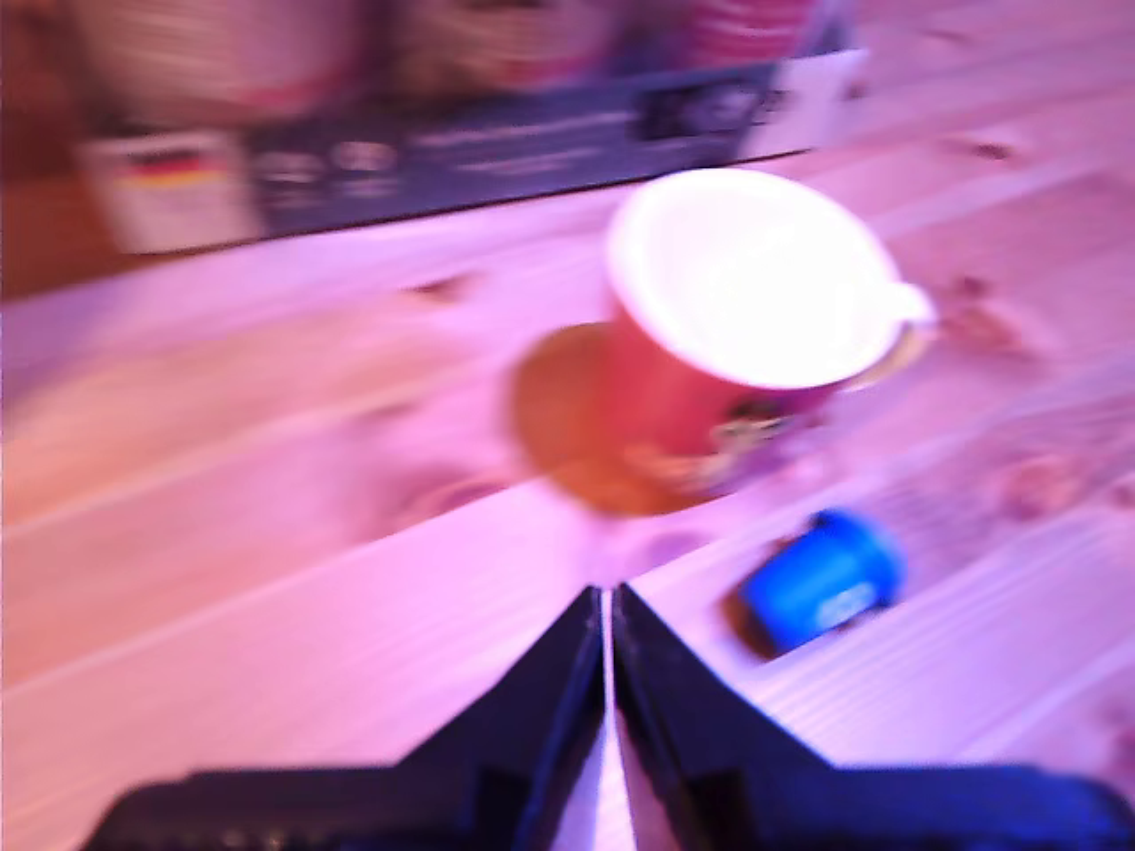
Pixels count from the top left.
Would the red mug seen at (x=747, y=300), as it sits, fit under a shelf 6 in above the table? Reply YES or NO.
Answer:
YES
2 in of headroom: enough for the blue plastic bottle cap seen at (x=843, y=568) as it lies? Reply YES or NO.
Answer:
YES
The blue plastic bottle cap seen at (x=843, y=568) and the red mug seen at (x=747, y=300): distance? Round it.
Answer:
3 in
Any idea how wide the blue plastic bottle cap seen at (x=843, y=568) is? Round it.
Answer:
1 in
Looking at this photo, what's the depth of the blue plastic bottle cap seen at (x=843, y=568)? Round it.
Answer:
10 in
